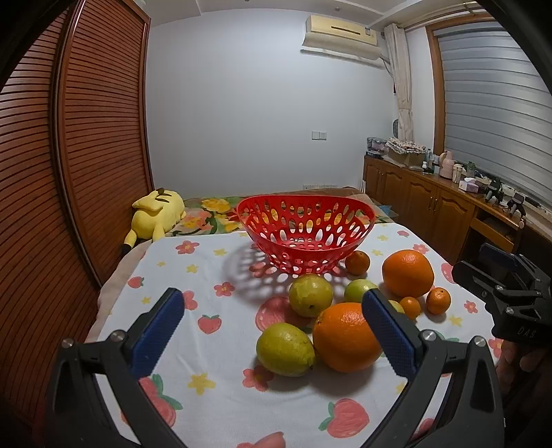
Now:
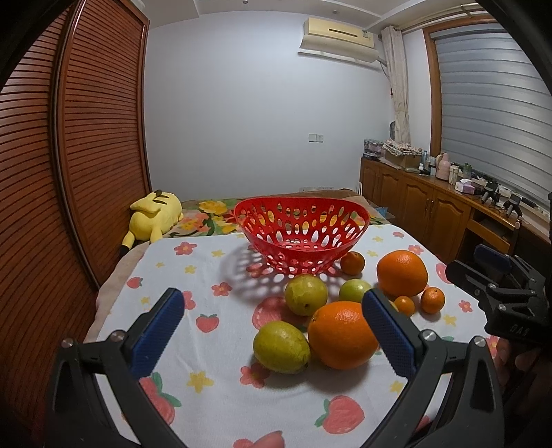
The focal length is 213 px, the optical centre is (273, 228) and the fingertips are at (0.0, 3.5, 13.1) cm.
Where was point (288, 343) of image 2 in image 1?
[292, 346]
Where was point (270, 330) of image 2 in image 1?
[274, 332]
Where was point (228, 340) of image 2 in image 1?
[231, 341]
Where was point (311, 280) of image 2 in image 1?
[316, 280]
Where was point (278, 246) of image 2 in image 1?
[282, 245]
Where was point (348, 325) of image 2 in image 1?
[354, 328]
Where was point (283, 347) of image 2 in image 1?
[288, 350]
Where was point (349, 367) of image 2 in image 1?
[354, 370]
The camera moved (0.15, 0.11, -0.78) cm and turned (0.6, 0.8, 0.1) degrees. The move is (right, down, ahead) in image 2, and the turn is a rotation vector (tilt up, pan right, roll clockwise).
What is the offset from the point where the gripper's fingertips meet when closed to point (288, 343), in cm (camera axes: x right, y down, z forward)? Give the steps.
Same point in image 1: (292, 346)
Lens distortion: too large to triangulate
Estimated depth ≈ 19.7 cm
Right of the camera ≈ 1.5 cm
Down from the camera ≈ 11.9 cm
Offset = (right, down, depth) - fingertips = (1.5, 11.9, 19.7) - (0.0, 3.5, 13.1) = (1.5, 8.4, 6.6) cm
Would the fingertips close on that exact spot? no
